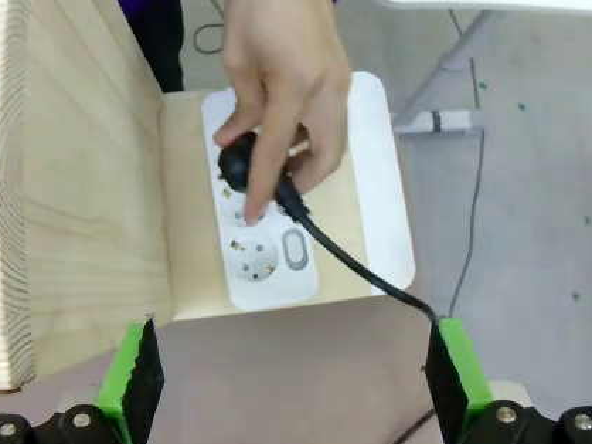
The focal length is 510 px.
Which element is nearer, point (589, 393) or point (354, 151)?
point (354, 151)

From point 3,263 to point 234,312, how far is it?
29.6 centimetres

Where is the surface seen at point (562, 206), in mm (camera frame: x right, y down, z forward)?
(830, -39, 1449)

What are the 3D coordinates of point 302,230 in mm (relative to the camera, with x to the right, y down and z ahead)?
(5, 7, 394)

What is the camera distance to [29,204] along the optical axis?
6.15 inches

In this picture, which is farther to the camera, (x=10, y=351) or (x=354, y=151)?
(x=354, y=151)

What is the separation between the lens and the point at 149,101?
38.9 cm

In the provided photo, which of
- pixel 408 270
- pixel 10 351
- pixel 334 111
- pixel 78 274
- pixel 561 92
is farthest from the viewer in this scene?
pixel 561 92

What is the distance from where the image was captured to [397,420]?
46.8cm

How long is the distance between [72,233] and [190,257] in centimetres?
22.7

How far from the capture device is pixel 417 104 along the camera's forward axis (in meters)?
1.203

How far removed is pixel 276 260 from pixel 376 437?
216 millimetres

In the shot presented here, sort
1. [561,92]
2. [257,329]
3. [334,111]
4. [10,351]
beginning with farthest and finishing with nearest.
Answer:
[561,92], [257,329], [334,111], [10,351]

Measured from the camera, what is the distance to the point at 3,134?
0.456 feet

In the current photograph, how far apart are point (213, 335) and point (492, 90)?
4.341ft

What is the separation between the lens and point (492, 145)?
1.456 meters

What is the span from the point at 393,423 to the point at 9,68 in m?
0.448

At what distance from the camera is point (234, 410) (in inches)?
18.06

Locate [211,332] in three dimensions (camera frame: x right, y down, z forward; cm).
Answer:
(-7.8, 10.3, 46.6)

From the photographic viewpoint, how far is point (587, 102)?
150.0cm

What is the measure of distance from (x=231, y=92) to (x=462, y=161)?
117.4cm

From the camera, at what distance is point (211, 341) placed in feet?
1.525

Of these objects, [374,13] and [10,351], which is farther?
[374,13]
